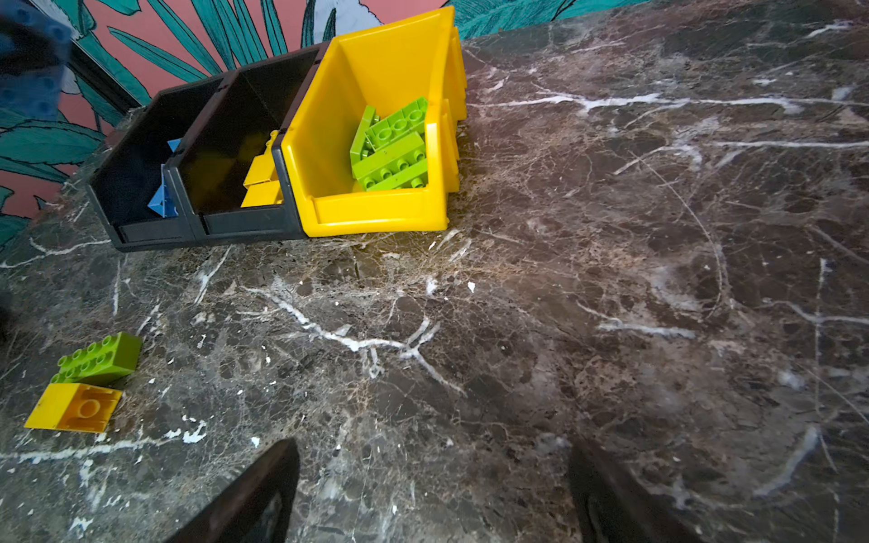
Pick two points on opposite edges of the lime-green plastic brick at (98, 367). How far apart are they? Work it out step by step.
True size ≈ 3.5 cm
Edge pixels: (89, 345), (106, 383)
Size in the image = √((106 - 89)² + (383 - 345)²) = 42 px
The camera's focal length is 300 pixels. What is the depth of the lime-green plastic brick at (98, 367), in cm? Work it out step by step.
Distance = focal length × true size / size in the image = 300 × 3.5 / 42 = 25.0 cm
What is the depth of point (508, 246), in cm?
22.7
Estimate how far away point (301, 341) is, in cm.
24.0
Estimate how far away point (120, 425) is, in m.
0.25
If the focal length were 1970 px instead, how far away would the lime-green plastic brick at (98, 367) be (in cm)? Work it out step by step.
Distance = focal length × true size / size in the image = 1970 × 3.5 / 42 = 164.2 cm
